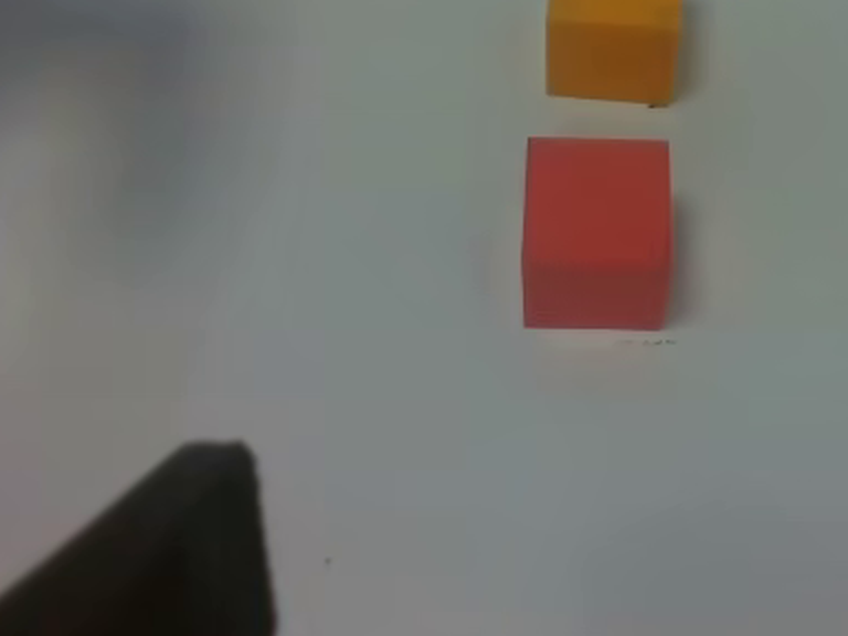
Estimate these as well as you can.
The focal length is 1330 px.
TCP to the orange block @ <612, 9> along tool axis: 292 mm
